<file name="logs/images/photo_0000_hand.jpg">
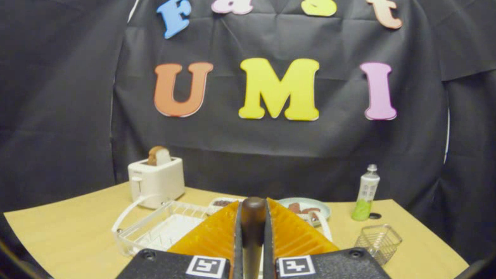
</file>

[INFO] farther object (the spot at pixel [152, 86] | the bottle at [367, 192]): The spot at pixel [152, 86]
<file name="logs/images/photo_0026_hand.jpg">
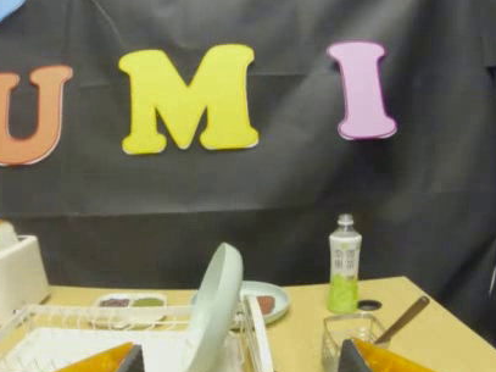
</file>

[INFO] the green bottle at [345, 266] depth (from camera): 69 centimeters
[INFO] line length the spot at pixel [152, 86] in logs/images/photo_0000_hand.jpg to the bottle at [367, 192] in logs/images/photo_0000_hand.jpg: 106 centimeters
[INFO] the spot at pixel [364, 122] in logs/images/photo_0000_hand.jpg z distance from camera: 76 centimeters
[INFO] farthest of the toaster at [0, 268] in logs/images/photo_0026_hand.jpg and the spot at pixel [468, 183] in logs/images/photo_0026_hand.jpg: The spot at pixel [468, 183] in logs/images/photo_0026_hand.jpg
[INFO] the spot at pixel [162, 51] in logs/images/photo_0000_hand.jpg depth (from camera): 91 centimeters
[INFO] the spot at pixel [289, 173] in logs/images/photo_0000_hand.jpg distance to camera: 84 centimeters
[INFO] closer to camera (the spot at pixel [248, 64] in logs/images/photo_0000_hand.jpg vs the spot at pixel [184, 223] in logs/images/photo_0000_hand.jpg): The spot at pixel [184, 223] in logs/images/photo_0000_hand.jpg
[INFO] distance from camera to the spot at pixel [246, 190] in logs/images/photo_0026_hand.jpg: 96 centimeters
